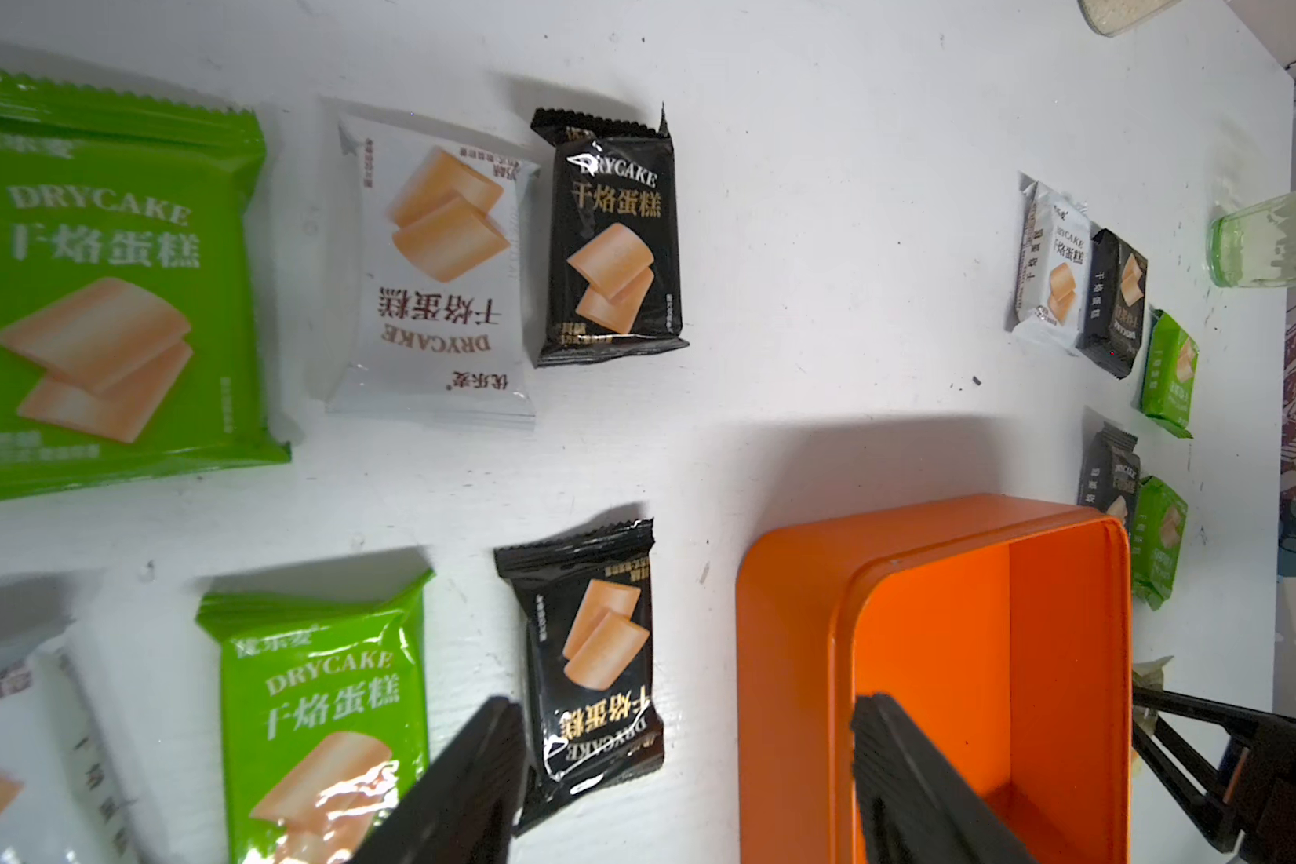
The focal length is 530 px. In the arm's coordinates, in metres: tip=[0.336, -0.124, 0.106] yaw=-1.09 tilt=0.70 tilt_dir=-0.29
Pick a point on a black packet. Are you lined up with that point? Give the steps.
Black packet: pixel (590, 665)
Spot straight below the gripper: (562, 594)
Gap right in the picture ≈ 0.009 m
Gap up in the picture ≈ -0.023 m
Picture right, in the arm's axes = (cos(yaw), sin(yaw)) = (cos(-1.09), sin(-1.09)) = (0.462, -0.887)
Picture up, in the arm's axes = (-sin(yaw), cos(yaw)) = (0.887, 0.462)
Move = gap right · picture right + gap up · picture up = 0.009 · (0.462, -0.887) + (-0.023) · (0.887, 0.462) = (-0.016, -0.019) m
Goal = tip + move = (0.336, -0.124) + (-0.016, -0.019) = (0.320, -0.143) m
Length of the move = √((-0.016)² + (-0.019)²) = 0.025 m
Lined up (within 0.02 m)? 0.025 ≥ 0.02, so no
